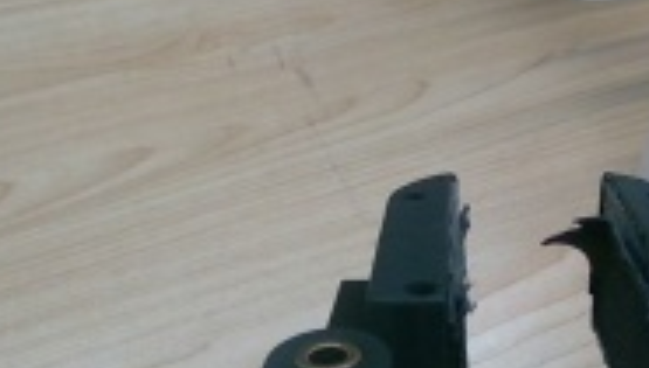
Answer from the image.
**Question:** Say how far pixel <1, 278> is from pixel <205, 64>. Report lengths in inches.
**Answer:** 4.9 in.

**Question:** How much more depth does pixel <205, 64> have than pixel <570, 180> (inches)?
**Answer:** 2.2 in.

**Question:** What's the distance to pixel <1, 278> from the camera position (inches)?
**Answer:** 10.8 in.

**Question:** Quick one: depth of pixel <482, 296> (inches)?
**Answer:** 10.1 in.

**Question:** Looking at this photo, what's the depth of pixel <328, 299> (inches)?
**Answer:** 10.2 in.

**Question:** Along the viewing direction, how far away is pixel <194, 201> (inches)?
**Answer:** 11.5 in.

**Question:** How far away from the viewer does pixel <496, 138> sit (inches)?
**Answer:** 12.2 in.

